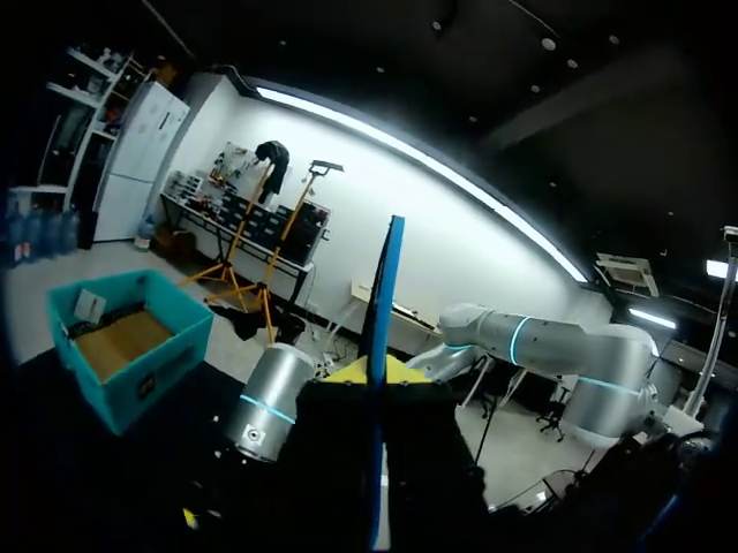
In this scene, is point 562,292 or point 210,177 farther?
point 562,292

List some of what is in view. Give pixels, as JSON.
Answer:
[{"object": "insole", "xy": [386, 289]}, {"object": "shoebox", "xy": [163, 373]}]

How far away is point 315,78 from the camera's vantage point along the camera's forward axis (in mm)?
2280

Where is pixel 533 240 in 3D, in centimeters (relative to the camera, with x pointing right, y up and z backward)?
(245.9, 48.4, -315.8)

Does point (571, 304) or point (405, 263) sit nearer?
point (405, 263)

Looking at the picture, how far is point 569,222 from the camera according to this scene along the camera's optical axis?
2.94m

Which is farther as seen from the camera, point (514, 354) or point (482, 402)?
point (482, 402)

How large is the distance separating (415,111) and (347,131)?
2.984 feet

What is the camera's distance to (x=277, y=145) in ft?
6.58

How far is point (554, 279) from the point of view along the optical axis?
11.179 feet

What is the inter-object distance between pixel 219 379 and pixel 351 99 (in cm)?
301.9

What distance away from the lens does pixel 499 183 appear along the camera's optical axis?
108.09 inches

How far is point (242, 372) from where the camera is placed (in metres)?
1.55

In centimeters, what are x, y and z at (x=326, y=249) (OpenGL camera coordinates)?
(-57.5, 27.0, -292.6)

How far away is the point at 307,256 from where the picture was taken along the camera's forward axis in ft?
8.34

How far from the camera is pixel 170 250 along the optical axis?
2.31 metres

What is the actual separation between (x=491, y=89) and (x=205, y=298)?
3711 millimetres

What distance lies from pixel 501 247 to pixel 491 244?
0.17 m
